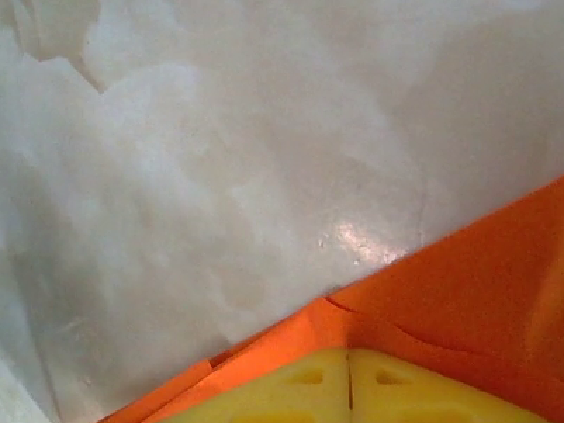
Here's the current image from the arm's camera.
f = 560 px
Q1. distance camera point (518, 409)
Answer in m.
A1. 0.068m, roughly.

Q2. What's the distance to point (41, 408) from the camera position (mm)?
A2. Its depth is about 186mm.

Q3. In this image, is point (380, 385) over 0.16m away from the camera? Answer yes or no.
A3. no

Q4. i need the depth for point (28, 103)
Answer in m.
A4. Depth: 0.149m.

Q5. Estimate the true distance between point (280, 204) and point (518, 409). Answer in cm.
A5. It's about 5.0cm.

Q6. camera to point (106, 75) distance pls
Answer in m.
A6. Approximately 0.124m.

